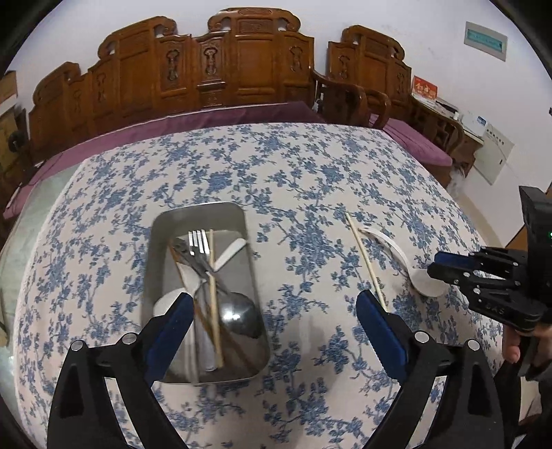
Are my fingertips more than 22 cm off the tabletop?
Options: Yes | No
No

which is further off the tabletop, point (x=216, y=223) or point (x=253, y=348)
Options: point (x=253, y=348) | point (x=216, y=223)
point (x=216, y=223)

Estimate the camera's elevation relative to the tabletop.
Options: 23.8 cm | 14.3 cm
23.8 cm

